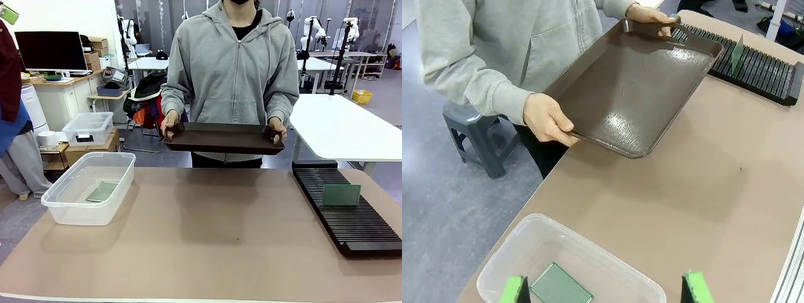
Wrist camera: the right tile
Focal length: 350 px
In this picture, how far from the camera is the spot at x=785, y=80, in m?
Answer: Maybe 0.965 m.
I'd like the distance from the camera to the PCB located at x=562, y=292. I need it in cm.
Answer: Maybe 68.5 cm.
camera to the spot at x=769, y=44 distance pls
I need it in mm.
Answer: I'd say 1080 mm.
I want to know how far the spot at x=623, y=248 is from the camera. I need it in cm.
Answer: The depth is 73.6 cm.
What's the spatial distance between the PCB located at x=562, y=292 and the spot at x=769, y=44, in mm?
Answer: Straight line: 1018 mm.
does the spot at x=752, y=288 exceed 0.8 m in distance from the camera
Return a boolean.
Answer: false
